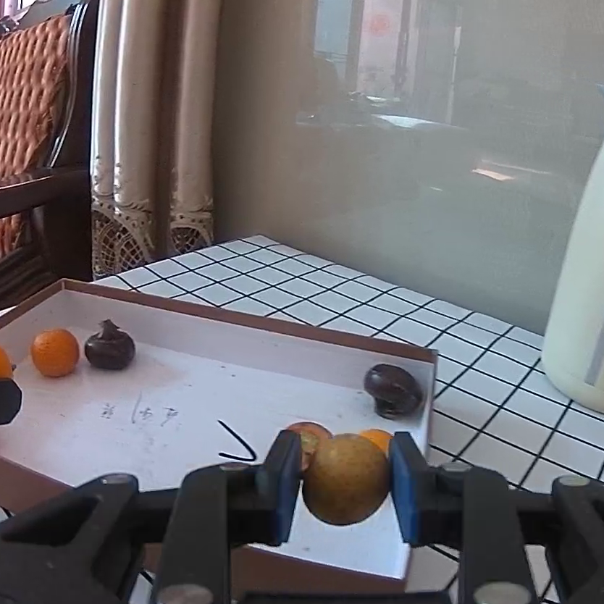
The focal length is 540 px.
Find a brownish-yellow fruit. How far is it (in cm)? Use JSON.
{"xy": [346, 479], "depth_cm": 12.4}
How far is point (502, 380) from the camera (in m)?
0.46
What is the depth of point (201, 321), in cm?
42.5
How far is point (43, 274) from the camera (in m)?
0.83
